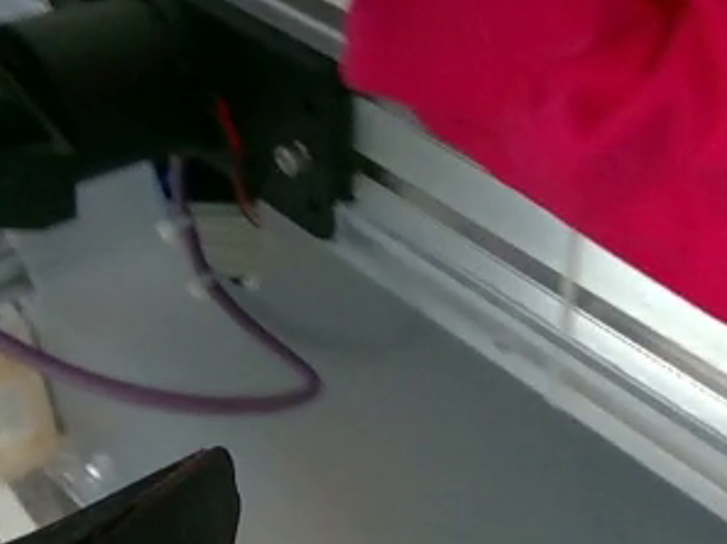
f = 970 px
### I'm wondering how far pixel (52, 55) is from the red cloth near (686, 23).
1. 0.23 metres
2. 0.47 metres
1

### Estimate the camera's range to pixel (223, 6).
1. 0.21 metres
2. 0.37 metres
3. 0.68 metres
2

### From where this photo was taken, how far away is pixel (652, 295)?
1. 0.26 metres
2. 0.41 metres
1

### The red cloth near (686, 23) or pixel (417, 528): which one is farther away from the camera?
1. the red cloth near (686, 23)
2. pixel (417, 528)
2

### Pixel (419, 363) closer than 0.22 metres to the lens?
1. Yes
2. No
2

### Pixel (395, 248) closer than 0.2 metres to the lens?
1. Yes
2. No
2

### Which has the larger depth value, pixel (52, 55) or pixel (116, 474)?
1. pixel (116, 474)
2. pixel (52, 55)
1

